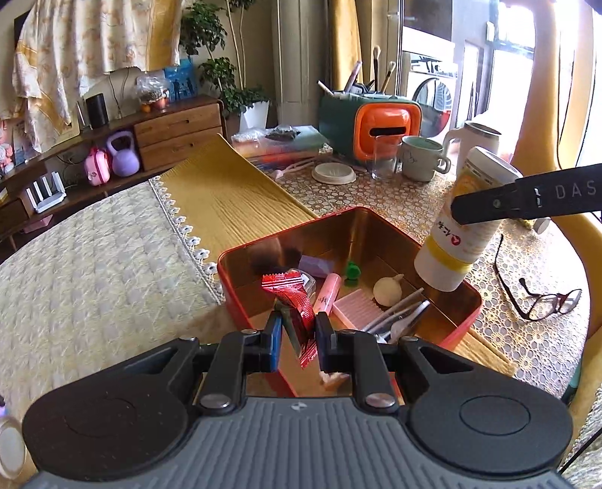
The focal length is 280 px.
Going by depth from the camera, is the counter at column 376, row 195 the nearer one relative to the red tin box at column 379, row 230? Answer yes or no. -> no
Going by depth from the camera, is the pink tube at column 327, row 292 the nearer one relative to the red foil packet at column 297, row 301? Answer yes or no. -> no
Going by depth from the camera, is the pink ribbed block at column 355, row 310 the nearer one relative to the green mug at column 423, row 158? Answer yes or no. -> yes
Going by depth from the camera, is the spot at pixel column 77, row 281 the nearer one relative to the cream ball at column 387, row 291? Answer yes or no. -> no
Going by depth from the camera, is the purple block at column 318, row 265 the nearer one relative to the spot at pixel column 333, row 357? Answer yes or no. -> no
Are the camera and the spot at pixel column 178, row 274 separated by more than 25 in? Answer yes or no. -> no
